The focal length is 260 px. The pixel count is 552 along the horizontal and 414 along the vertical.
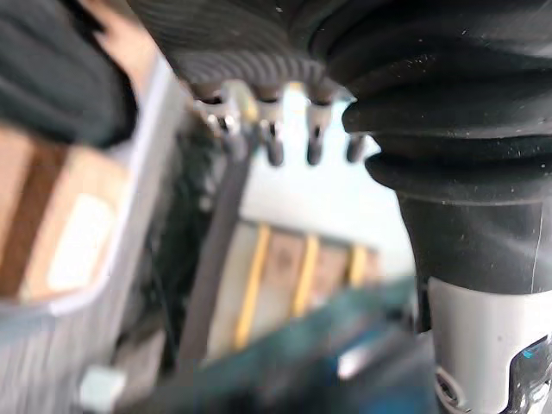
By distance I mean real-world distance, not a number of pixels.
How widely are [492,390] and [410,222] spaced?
65mm

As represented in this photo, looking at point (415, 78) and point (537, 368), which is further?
point (537, 368)

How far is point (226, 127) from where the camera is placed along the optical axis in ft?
0.48

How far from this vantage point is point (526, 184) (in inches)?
2.22

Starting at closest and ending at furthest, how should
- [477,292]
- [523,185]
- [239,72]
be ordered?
1. [523,185]
2. [477,292]
3. [239,72]

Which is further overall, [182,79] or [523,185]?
[182,79]

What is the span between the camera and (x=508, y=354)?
0.08 meters

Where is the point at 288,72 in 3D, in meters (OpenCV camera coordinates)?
(0.002, -0.052, 0.095)

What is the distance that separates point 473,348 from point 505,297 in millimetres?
23

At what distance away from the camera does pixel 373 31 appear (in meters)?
0.06

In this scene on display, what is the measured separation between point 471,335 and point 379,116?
7.7cm

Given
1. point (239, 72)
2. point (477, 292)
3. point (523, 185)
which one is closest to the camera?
point (523, 185)

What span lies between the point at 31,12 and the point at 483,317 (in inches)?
14.11

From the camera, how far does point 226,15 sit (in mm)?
72

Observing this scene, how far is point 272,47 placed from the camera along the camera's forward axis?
0.268 feet

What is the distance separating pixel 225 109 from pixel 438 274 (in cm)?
11.7

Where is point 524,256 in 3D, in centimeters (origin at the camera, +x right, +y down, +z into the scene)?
(6.2, 1.1, 6.7)

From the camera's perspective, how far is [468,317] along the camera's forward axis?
0.275 ft

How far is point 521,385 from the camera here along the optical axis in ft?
0.29

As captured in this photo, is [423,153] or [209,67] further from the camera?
[209,67]

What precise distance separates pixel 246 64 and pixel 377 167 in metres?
0.06

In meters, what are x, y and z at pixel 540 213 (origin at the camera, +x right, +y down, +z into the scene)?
(0.062, 0.000, 0.063)

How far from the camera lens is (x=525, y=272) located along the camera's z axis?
0.07 metres
